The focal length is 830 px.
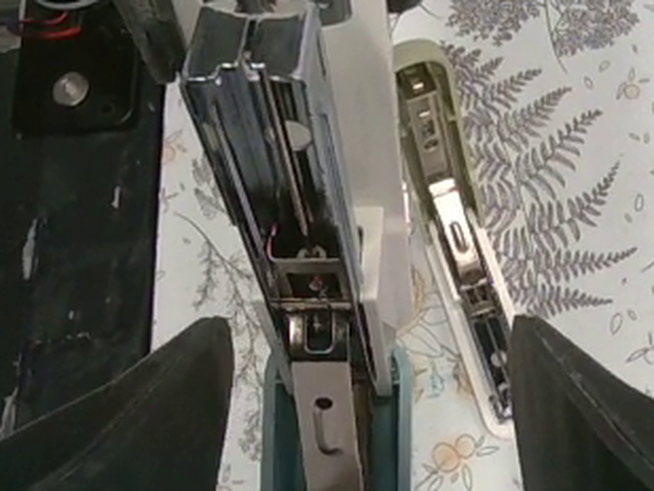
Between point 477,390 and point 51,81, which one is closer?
point 477,390

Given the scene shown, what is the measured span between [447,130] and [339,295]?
0.218 m

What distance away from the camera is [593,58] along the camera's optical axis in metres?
0.412

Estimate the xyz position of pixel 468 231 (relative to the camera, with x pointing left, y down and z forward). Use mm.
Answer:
(-62, -6, 359)

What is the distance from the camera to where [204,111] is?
0.332 feet

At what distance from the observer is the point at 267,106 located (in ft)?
0.325

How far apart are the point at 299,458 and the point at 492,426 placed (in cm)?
24.2

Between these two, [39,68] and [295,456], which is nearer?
[295,456]

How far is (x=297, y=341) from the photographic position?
125mm

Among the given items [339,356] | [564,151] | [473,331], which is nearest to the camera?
[339,356]

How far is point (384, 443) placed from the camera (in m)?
0.142

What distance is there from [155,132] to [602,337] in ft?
0.819

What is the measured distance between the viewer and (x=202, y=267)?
0.416m

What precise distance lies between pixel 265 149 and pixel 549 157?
1.048ft

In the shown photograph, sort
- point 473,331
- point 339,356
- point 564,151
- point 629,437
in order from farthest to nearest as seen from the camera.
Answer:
point 564,151, point 473,331, point 339,356, point 629,437

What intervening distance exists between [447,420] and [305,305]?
26.5 centimetres

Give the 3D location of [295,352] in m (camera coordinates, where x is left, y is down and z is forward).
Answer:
(0.005, 0.016, 0.126)

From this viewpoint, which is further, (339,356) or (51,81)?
(51,81)

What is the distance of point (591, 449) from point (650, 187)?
0.324m

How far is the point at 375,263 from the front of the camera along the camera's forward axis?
0.410 feet

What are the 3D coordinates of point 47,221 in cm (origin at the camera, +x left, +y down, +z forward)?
(14.5, -1.3, 44.2)

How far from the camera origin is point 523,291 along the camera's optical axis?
1.259 feet

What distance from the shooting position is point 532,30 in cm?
42.2
